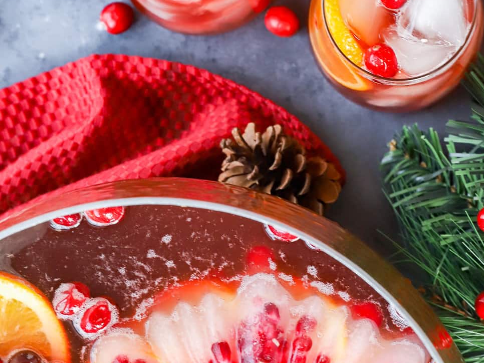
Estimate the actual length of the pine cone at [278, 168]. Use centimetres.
About 6.2 centimetres.
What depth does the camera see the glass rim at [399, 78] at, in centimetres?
About 57.7 centimetres.
